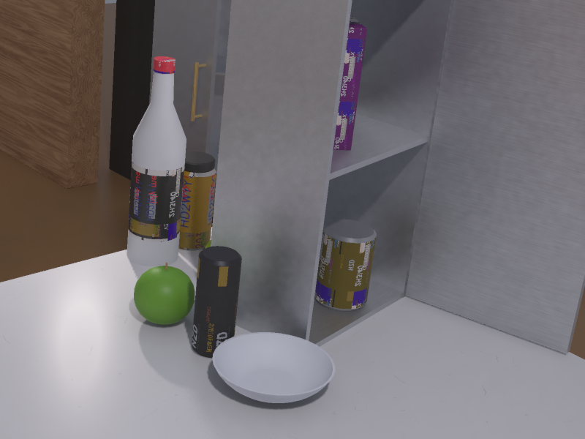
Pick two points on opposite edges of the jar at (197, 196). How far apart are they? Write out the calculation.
Real size ≈ 14.9 cm
Endpoints: (194, 250), (201, 152)
Size in pixels = sqrt((201 - 194)^2 + (250 - 152)^2) = 98 px
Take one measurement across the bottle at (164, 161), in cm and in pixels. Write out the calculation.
Real size ≈ 7.4 cm
Endpoints: (132, 159), (184, 163)
Size in pixels = sqrt((184 - 132)^2 + (163 - 159)^2) = 52 px
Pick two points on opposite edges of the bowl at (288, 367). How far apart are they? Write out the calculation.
Real size ≈ 14.4 cm
Endpoints: (215, 367), (334, 367)
Size in pixels = 334 - 215 = 119 px
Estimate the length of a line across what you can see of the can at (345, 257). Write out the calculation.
Real size ≈ 12.6 cm
Endpoints: (338, 309), (351, 219)
Size in pixels = sqrt((351 - 338)^2 + (309 - 219)^2) = 91 px
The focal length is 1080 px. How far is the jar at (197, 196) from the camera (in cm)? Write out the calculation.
Distance from the camera = focal length * real size / size in pixels = 1080 * 14.9 / 98 = 164.2 cm
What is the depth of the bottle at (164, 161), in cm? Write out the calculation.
Distance from the camera = focal length * real size / size in pixels = 1080 * 7.4 / 52 = 153.7 cm
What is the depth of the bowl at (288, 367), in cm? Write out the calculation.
Distance from the camera = focal length * real size / size in pixels = 1080 * 14.4 / 119 = 130.7 cm
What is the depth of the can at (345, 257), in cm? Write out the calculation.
Distance from the camera = focal length * real size / size in pixels = 1080 * 12.6 / 91 = 149.5 cm
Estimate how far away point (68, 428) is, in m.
1.18
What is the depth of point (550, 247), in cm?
142.3
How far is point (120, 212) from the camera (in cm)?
364.4
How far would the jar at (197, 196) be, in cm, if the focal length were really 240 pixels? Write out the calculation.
Distance from the camera = focal length * real size / size in pixels = 240 * 14.9 / 98 = 36.5 cm
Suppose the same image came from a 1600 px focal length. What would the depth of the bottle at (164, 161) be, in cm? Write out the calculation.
Distance from the camera = focal length * real size / size in pixels = 1600 * 7.4 / 52 = 227.7 cm
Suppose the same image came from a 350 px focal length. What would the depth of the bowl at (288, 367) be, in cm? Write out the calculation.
Distance from the camera = focal length * real size / size in pixels = 350 * 14.4 / 119 = 42.4 cm
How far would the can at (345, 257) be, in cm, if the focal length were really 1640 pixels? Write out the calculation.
Distance from the camera = focal length * real size / size in pixels = 1640 * 12.6 / 91 = 227.1 cm
